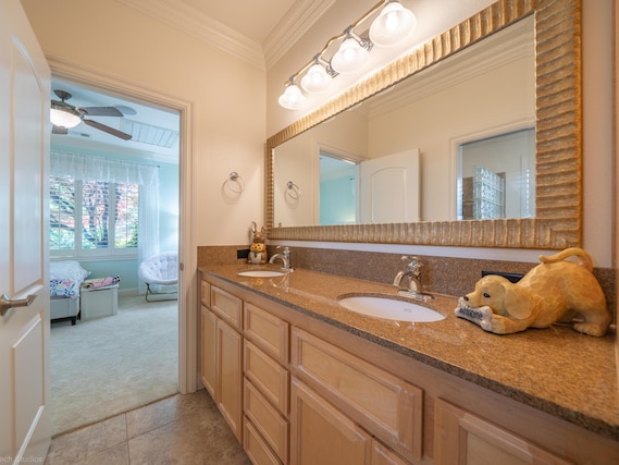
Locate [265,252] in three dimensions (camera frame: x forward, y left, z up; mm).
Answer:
(2162, 370, -164)

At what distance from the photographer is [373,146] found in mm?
1364

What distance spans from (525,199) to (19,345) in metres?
1.86

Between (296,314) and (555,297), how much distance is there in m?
0.72

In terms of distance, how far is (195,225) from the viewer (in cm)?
185

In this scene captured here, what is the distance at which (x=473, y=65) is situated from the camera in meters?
0.99

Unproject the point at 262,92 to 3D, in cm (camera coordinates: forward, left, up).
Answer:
(224, 41, 123)

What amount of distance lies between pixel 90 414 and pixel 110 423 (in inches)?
7.3

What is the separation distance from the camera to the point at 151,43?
1719mm

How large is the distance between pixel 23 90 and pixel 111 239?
4.34m

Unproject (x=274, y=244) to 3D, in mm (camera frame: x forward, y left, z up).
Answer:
(2128, 292, -98)

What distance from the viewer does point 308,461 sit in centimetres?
87

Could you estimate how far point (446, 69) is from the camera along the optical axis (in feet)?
3.52

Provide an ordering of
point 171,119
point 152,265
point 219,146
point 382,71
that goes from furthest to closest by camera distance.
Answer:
point 152,265 → point 171,119 → point 219,146 → point 382,71

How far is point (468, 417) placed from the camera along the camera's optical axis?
49 cm

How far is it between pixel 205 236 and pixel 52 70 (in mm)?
1238

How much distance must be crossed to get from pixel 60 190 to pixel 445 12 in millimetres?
5432

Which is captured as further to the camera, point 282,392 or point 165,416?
point 165,416

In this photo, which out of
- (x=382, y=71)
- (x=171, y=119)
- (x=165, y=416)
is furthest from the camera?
(x=171, y=119)

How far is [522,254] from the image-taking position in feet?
2.82

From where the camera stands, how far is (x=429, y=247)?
1.11 metres

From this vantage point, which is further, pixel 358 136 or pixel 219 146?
pixel 219 146
